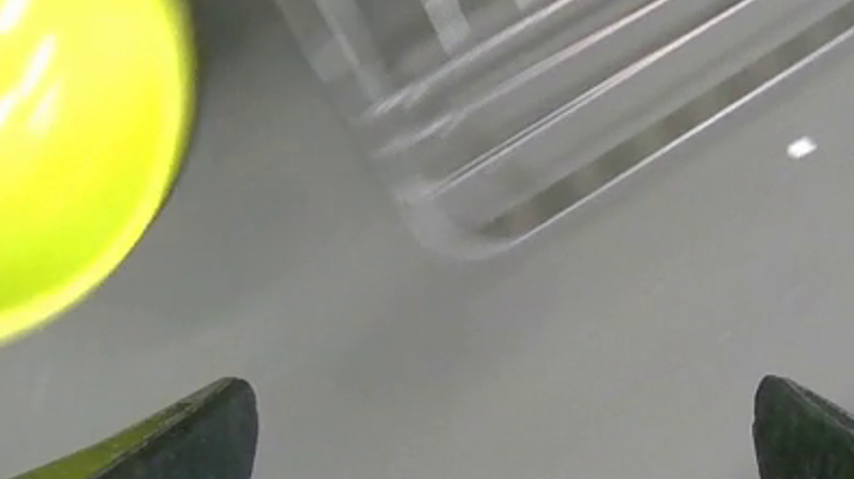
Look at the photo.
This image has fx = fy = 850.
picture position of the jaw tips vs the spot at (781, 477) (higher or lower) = higher
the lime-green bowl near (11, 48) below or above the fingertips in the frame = above
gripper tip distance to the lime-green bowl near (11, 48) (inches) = 5.9
